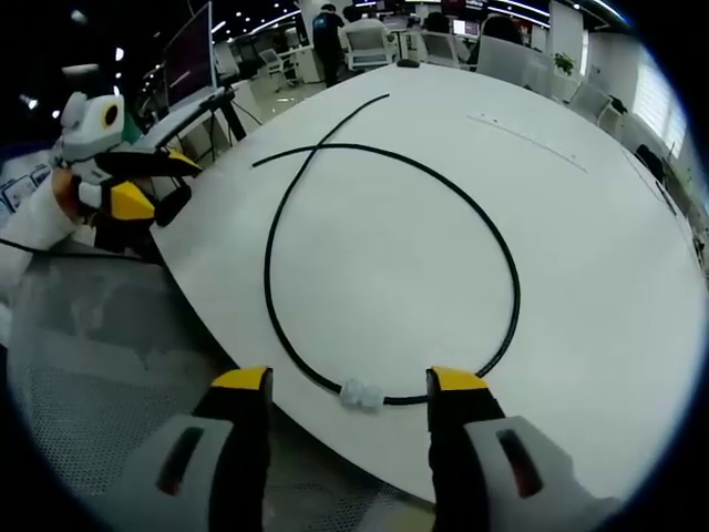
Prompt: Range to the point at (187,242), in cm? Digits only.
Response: 29.9

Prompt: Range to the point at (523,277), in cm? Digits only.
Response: 18.9

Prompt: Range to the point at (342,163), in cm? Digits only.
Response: 32.1

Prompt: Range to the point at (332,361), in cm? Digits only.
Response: 18.3

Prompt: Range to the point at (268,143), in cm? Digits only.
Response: 40.8

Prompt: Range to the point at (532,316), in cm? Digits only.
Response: 16.8

